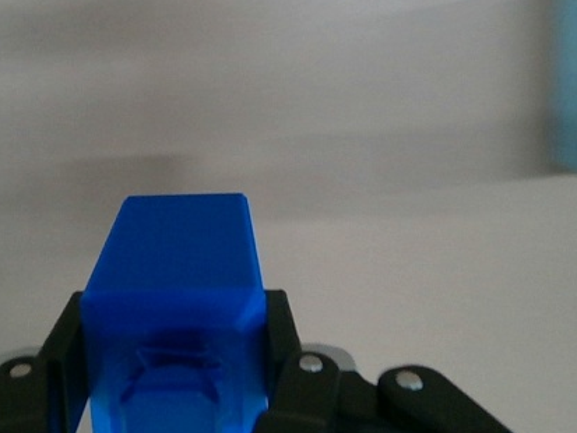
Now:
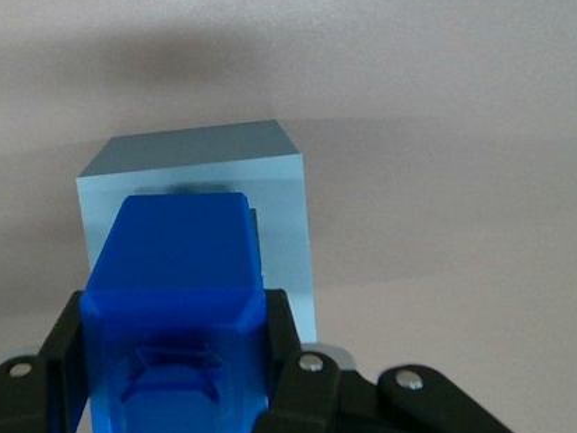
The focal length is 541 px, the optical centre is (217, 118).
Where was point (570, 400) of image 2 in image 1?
out of view
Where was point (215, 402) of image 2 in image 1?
on the gripper
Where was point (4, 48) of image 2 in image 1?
out of view
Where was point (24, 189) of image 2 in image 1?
[442, 56]
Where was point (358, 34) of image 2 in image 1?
out of view
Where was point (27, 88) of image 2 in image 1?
out of view
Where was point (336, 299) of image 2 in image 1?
out of view
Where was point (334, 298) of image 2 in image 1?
out of view
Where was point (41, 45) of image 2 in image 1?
out of view
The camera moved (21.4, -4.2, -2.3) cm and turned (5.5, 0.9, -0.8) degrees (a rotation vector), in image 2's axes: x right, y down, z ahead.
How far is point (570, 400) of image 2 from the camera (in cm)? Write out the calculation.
Same point in image 1: out of view, so can't triangulate
Depth by eye: about 32.0 cm
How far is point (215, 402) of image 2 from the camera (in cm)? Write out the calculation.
Same point in image 1: it moves with the camera, so can't triangulate
Depth by eye: about 11.6 cm
